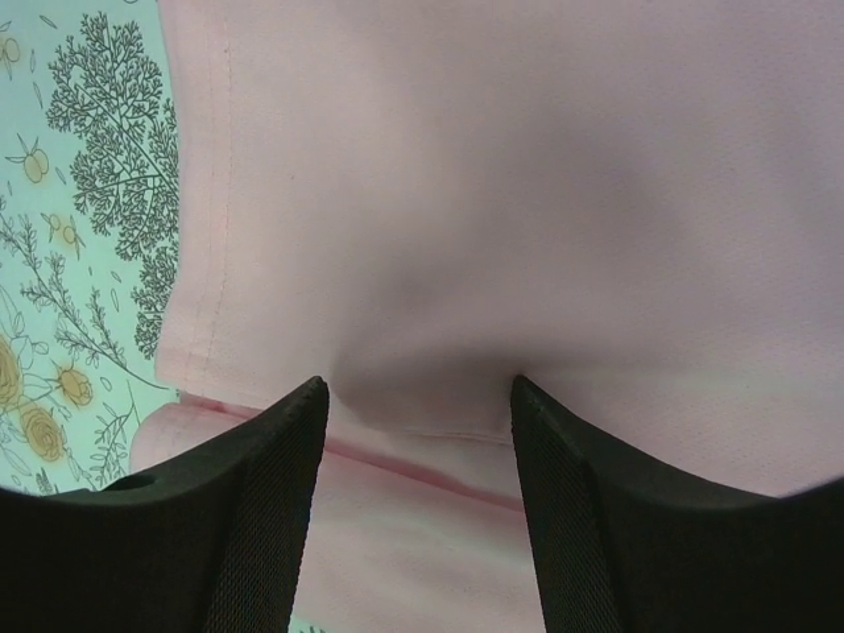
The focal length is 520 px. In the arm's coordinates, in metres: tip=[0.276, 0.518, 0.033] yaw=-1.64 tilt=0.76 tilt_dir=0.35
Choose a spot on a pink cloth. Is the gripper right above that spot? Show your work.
Pink cloth: pixel (443, 198)
Going straight down, the gripper lands at: (428, 380)
Offset right in the image ≈ 0.004 m
Offset up in the image ≈ 0.053 m
Image right, in the arm's axes = (cos(yaw), sin(yaw)) = (cos(-1.64), sin(-1.64)) = (-0.069, -0.998)
Image up, in the arm's axes = (-sin(yaw), cos(yaw)) = (0.998, -0.069)
Move = offset right × image right + offset up × image up = 0.004 × (-0.069, -0.998) + 0.053 × (0.998, -0.069) = (0.053, -0.008) m
New position = tip + move = (0.276, 0.518) + (0.053, -0.008) = (0.329, 0.510) m
Distance to move = √(0.053² + (-0.008)²) = 0.054 m
Lined up (within 0.02 m)? 0.054 ≥ 0.02, so no
